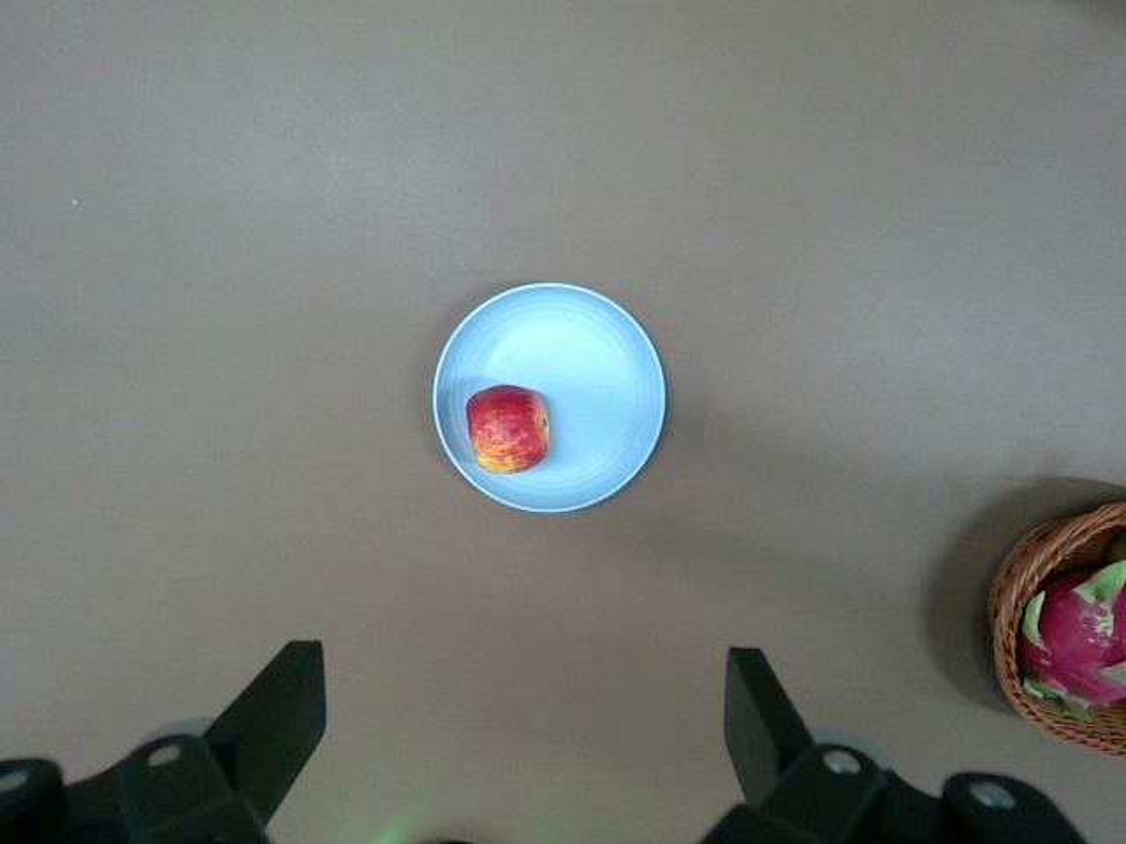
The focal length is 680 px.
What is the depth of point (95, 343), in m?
0.59
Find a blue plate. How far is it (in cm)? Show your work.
Position in the image: (560, 341)
Opposite edges: (433, 398), (664, 398)
Apparent span = 664 - 433 = 231 px
True span ≈ 19.9 cm
Depth = focal length * true span / apparent span = 680 * 19.9 / 231 = 58.6 cm
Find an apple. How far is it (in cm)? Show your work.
Position in the image: (511, 431)
Opposite edges: (501, 386), (517, 471)
Apparent span = sqrt((517 - 501)^2 + (471 - 386)^2) = 86 px
True span ≈ 7.0 cm
Depth = focal length * true span / apparent span = 680 * 7.0 / 86 = 55.3 cm
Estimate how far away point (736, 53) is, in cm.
56.1
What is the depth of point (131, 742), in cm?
67.0
